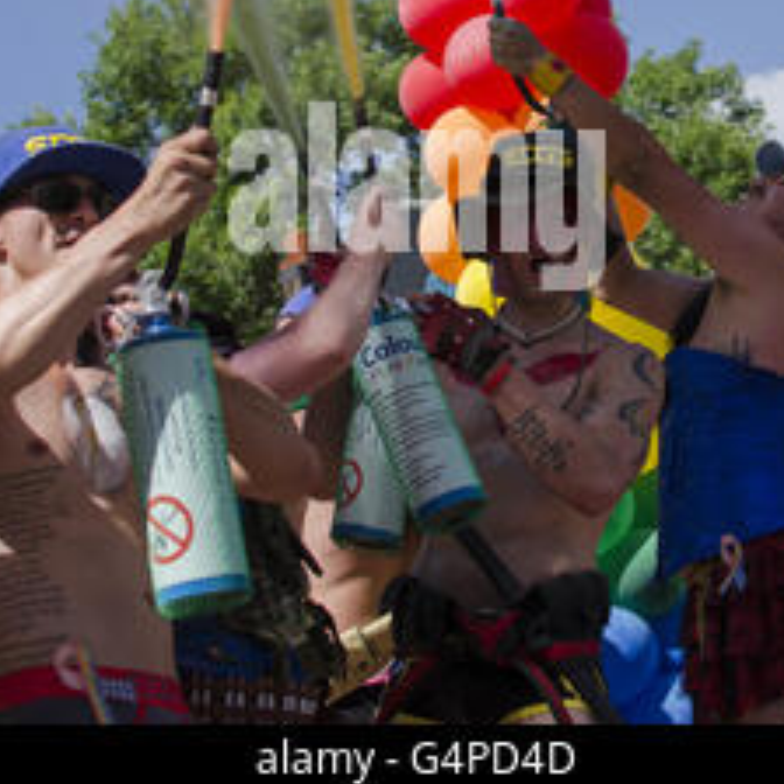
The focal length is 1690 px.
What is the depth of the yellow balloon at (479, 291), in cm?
710.9
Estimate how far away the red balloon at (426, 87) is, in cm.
761.3
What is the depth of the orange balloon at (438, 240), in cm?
782.4
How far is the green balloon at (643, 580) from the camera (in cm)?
691.4
